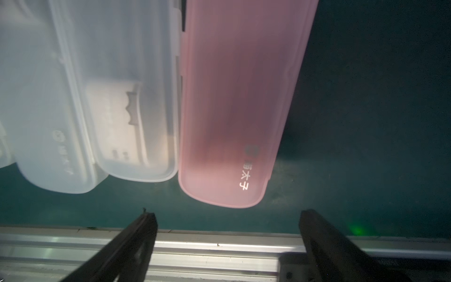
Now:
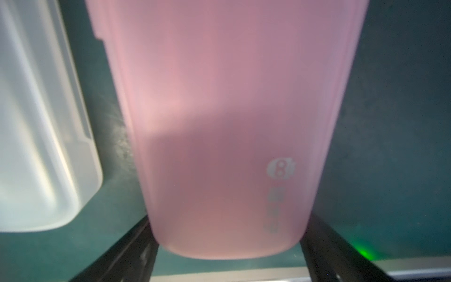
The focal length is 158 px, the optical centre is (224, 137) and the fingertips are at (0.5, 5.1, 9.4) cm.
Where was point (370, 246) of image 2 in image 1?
[363, 226]
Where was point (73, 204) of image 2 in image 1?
[175, 167]
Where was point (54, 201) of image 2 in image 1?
[167, 164]
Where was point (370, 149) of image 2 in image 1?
[346, 148]
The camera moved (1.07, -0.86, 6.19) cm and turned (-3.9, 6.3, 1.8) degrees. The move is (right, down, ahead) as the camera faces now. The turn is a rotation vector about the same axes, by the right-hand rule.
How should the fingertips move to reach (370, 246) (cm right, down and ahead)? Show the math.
In image 1: (363, 226)
Lens distortion: small
With the camera's turn undone = (363, 226) rotated by (3.9, -6.3, -1.8) degrees = (333, 202)
Disparity in y = 202 - 246 = -44 px
Pixels from centre = 202 - 137 = 65 px
Depth = (focal length * move down - pixels from centre * move ahead) / disparity = (158 * (-0.86) - 65 * 6.19) / (-44) = (-135.88 - 402.35) / (-44) = -538.23 / (-44) = 12.2 cm
Right of the camera: about 11.3 cm
Down from the camera: about 7.9 cm
Offset = (right, down, depth) - fingertips = (11.3, 7.9, 12.2) - (0.5, 5.1, 9.4) = (10.8, 2.8, 2.8) cm
Would the fingertips close on that exact spot? no
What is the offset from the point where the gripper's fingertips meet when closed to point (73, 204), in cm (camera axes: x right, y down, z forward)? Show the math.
In image 1: (175, 167)
Lens distortion: small
With the camera's turn undone = (175, 167) rotated by (3.9, -6.3, -1.8) degrees = (157, 159)
Disparity in x = 157 - 73 = 84 px
Pixels from centre = 157 - 224 = -67 px
Depth = (focal length * move right - pixels from centre * move ahead) / disparity = (158 * 1.07 - (-67) * 6.19) / 84 = (169.06 - (-414.73)) / 84 = 583.79 / 84 = 6.9 cm
Right of the camera: about -6.7 cm
Down from the camera: about 2.8 cm
Offset = (right, down, depth) - fingertips = (-6.7, 2.8, 6.9) - (0.5, 5.1, 9.4) = (-7.2, -2.3, -2.5) cm
Would the fingertips close on that exact spot? no
